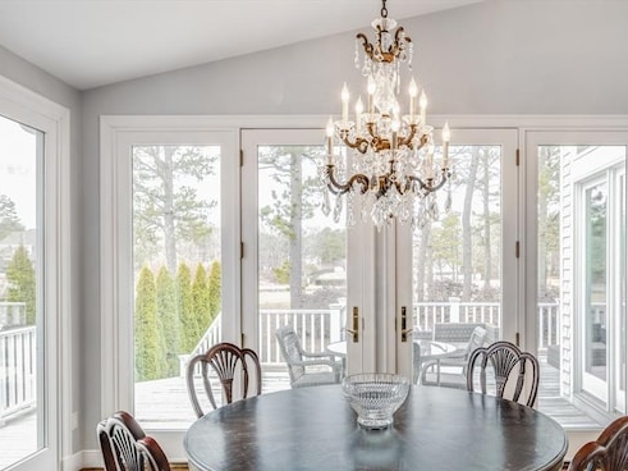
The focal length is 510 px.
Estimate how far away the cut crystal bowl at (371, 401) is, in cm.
193.5
